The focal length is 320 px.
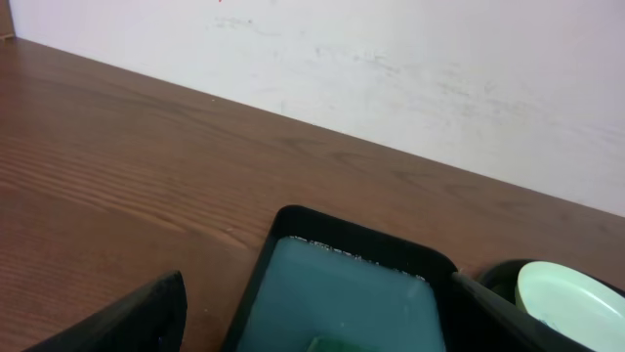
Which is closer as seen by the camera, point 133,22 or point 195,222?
point 195,222

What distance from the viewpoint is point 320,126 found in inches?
23.48

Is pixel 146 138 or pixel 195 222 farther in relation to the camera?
pixel 146 138

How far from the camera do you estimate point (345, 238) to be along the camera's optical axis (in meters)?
0.334

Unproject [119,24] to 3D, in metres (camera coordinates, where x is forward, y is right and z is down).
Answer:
(0.509, -0.316, -0.247)

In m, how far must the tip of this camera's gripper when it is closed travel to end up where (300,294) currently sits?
0.201

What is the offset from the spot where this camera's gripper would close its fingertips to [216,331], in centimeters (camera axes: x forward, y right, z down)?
(14.2, -7.3, 8.3)

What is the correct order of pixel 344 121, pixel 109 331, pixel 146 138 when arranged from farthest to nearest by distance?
pixel 344 121
pixel 146 138
pixel 109 331

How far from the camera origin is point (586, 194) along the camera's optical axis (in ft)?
2.208

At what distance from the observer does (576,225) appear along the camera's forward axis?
59.5cm

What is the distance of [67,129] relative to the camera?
0.374 metres

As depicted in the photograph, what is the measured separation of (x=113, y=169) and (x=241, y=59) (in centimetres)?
28.6

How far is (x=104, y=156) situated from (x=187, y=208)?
0.395 feet

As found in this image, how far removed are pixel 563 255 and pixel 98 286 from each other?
23.90 inches

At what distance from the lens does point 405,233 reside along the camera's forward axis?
411 mm

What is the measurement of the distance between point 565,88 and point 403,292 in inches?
19.71

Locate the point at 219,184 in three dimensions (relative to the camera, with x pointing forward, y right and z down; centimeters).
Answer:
(37.8, -11.3, 0.9)

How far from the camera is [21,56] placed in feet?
1.575

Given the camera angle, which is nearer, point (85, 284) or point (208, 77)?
point (85, 284)

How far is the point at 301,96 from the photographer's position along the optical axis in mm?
566

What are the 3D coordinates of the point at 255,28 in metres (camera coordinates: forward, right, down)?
(0.507, -0.094, -0.238)

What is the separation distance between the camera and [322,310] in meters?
0.277

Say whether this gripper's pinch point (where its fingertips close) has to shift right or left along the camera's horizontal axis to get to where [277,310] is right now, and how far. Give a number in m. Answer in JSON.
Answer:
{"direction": "left", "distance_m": 0.029}

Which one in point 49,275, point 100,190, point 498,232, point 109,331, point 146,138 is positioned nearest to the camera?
point 109,331

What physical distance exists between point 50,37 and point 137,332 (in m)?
0.662

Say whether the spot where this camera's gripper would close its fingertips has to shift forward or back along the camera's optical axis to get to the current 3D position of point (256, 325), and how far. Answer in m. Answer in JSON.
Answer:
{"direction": "forward", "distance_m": 0.153}

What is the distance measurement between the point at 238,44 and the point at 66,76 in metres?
0.261
